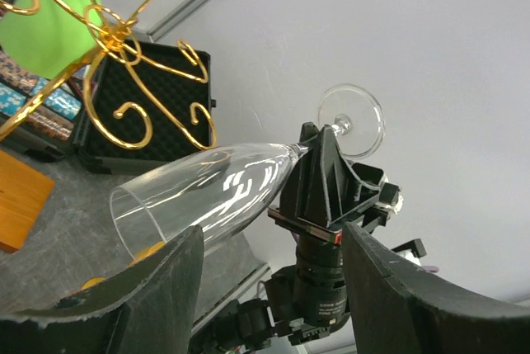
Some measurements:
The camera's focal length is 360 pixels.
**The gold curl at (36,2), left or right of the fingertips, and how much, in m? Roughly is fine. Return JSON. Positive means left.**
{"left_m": 0.23}

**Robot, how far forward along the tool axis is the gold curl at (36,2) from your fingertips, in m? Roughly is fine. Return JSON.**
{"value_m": 0.27}

